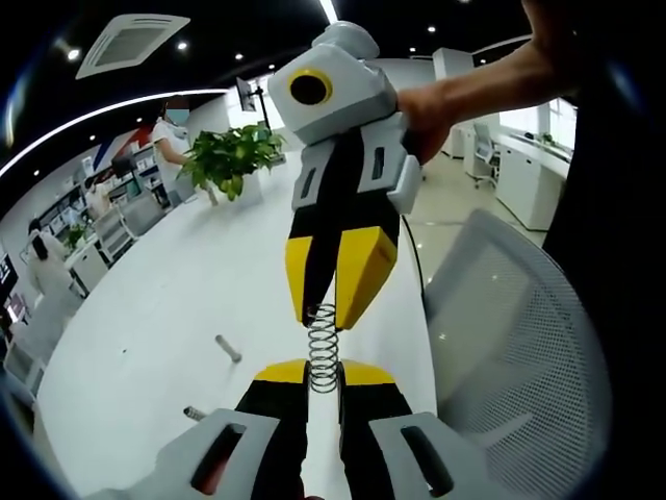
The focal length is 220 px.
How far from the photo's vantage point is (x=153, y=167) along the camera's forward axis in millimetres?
4025

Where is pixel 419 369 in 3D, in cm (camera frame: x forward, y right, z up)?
(23.5, 11.6, -13.7)

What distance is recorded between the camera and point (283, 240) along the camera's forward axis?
532mm

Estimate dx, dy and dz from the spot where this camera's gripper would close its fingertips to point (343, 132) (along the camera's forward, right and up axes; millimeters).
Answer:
(20, 8, 147)

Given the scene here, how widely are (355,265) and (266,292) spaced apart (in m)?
0.328

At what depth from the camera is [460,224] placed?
6.089 feet

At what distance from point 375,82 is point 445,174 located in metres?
3.714

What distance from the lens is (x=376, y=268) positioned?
0.317ft

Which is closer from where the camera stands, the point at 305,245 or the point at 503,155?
the point at 305,245

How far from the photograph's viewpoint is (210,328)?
0.338 meters

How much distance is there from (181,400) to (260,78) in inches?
258.98

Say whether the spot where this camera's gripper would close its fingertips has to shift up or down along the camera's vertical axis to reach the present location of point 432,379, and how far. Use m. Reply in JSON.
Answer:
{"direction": "down", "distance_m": 0.088}

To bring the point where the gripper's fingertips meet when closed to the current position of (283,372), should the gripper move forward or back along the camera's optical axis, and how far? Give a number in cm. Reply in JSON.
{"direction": "back", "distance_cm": 3.0}

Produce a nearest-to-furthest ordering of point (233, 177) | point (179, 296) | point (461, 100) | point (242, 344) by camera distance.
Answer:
1. point (461, 100)
2. point (242, 344)
3. point (179, 296)
4. point (233, 177)

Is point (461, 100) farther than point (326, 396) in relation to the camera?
No

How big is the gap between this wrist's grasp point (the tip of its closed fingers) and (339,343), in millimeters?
183

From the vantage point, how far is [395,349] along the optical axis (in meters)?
0.267

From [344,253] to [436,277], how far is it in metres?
0.262

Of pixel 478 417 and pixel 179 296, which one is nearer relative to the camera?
pixel 478 417

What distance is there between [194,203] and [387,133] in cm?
123.9

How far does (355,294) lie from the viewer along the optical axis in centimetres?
9.4

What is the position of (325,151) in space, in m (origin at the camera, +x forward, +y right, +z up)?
(0.141, -0.002, 0.076)

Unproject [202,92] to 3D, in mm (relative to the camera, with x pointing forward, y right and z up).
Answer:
(3683, -3203, 4276)

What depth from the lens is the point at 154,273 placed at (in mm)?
524

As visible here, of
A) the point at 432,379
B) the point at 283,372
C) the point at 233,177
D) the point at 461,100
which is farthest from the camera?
the point at 233,177

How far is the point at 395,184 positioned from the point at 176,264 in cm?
65.3

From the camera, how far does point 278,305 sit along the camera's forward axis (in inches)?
14.27
